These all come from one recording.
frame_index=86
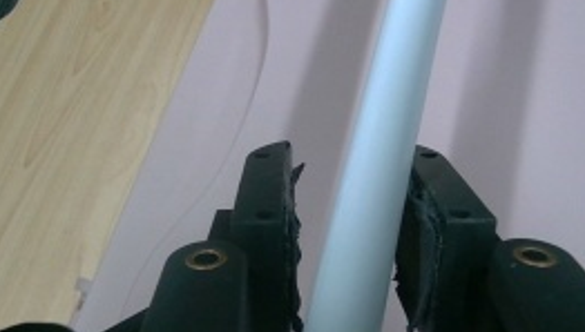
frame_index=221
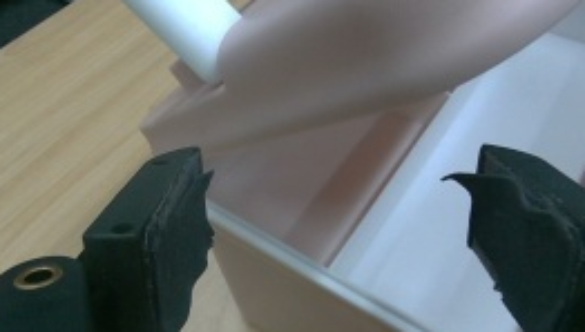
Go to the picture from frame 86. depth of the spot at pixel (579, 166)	180 mm
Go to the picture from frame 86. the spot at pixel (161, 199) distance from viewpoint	189 mm
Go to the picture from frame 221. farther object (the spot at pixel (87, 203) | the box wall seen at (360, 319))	the spot at pixel (87, 203)
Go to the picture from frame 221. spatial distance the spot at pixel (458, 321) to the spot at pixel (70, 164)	314 mm
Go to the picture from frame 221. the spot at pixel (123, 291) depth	76 mm
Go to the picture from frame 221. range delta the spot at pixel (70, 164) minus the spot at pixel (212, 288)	76 mm
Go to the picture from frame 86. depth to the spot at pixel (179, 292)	70 mm
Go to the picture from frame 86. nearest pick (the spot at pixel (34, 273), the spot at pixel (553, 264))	the spot at pixel (553, 264)
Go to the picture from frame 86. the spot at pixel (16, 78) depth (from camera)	365 mm
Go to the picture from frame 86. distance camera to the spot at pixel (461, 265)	81 mm
